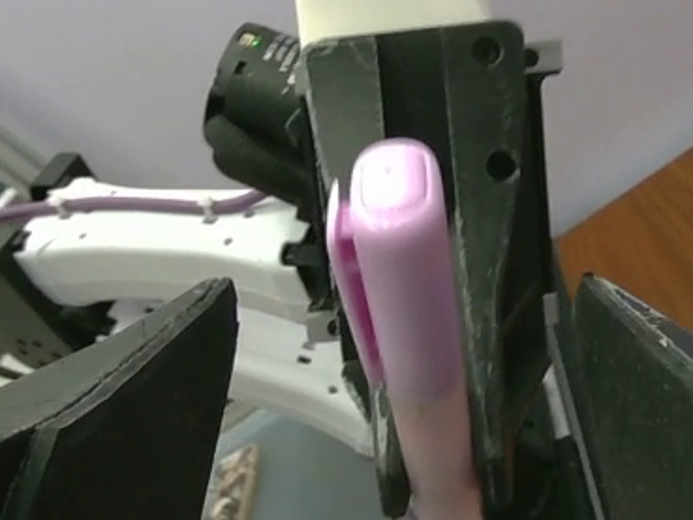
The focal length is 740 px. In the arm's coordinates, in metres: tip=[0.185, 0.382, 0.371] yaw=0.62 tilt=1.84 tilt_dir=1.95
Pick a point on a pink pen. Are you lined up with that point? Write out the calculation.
Pink pen: pixel (387, 237)
Where the gripper would land, going straight down: (479, 363)
Gap right in the picture ≈ 0.020 m (measured parallel to the ground, though from here the point appears left of the landing spot)
Gap up in the picture ≈ -0.030 m (measured parallel to the ground, though from here the point appears above the landing spot)
Picture right, in the arm's axes = (cos(yaw), sin(yaw)) = (cos(0.62), sin(0.62)) = (0.814, 0.581)
Picture up, in the arm's axes = (-sin(yaw), cos(yaw)) = (-0.581, 0.814)
Move = gap right × picture right + gap up × picture up = 0.020 × (0.814, 0.581) + (-0.030) × (-0.581, 0.814) = (0.034, -0.013) m
Target = tip + move = (0.185, 0.382) + (0.034, -0.013) = (0.219, 0.369) m
Length of the move = √(0.034² + (-0.013)²) = 0.036 m
Lined up (within 0.02 m)? 0.036 ≥ 0.02, so no
